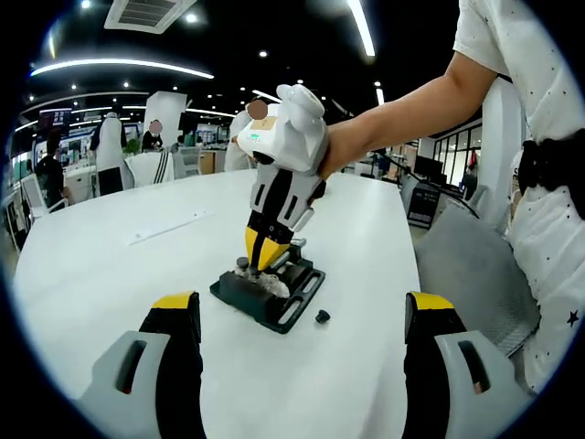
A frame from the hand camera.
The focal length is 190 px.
### From the spot at pixel 186,136, how far is the spot at pixel 306,372 (centimeters)?
Approximately 357 cm

### Which is the more faraway one, the spot at pixel 186,136 or the spot at pixel 324,351?
The spot at pixel 186,136

### Can you tell if the spot at pixel 362,347 is more than 40 cm away from the camera? (Y/N)
N

### How far is the spot at pixel 376,275 from me, looking through this camera (centimeters)?
Approximately 36 cm

### Between the spot at pixel 251,293 and the spot at pixel 324,351, what's the distance (centimeters)?
Approximately 12 cm

